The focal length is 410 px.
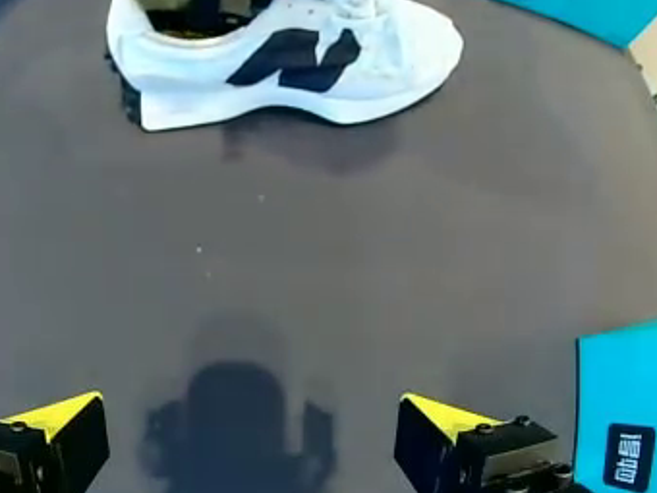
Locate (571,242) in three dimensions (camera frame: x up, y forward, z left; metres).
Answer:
(0.005, 0.349, -0.240)

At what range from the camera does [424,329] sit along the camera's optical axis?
0.296m

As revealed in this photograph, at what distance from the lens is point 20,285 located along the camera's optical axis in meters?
0.240

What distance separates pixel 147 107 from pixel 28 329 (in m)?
0.193

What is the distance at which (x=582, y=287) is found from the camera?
13.39 inches

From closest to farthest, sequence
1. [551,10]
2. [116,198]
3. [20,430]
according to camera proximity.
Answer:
[20,430] < [116,198] < [551,10]

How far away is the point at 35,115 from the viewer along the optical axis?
274mm

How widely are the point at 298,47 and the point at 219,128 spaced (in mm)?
95

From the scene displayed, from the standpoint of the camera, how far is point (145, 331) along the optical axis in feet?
0.835

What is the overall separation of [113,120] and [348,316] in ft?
0.796

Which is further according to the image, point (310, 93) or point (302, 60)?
point (310, 93)

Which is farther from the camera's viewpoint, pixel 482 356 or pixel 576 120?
pixel 576 120

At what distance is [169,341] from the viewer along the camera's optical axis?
256mm

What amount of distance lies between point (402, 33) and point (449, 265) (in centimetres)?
18.4

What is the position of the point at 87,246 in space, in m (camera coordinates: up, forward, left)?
(0.001, 0.259, 0.174)

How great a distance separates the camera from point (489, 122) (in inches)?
14.19

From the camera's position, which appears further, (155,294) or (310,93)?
(310,93)

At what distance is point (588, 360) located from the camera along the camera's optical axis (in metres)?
0.319

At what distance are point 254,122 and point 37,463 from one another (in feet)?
0.948

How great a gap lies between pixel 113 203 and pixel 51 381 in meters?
0.142

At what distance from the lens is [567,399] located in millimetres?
310

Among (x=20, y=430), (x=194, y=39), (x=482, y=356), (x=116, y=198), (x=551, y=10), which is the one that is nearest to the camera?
(x=20, y=430)

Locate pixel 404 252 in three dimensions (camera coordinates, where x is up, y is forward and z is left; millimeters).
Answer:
(-4, 308, -59)
